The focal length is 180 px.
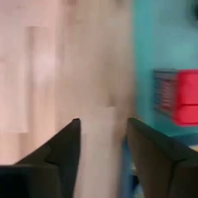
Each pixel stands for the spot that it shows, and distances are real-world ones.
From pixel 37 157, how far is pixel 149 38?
256 mm

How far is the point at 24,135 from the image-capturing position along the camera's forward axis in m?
0.268

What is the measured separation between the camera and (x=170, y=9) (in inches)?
10.56

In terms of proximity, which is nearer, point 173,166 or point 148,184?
point 173,166

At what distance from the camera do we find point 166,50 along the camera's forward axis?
279 mm

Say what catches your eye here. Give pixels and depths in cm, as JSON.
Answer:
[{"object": "teal tray", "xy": [152, 49], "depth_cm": 27.5}]

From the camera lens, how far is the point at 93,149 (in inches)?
11.40

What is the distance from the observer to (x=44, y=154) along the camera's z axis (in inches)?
2.52

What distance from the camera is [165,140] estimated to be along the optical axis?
79 mm

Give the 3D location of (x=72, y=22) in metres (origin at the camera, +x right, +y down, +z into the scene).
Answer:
(-0.038, -0.108, 0.250)

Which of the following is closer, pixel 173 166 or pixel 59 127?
pixel 173 166

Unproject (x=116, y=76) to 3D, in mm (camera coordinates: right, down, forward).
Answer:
(27, -35, 274)

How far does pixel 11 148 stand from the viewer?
0.269m

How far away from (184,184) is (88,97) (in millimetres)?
220

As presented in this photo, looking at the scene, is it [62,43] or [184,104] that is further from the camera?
[62,43]

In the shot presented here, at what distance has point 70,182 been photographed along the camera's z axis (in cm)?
7.7

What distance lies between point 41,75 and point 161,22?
194 mm

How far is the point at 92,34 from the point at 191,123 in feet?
0.573
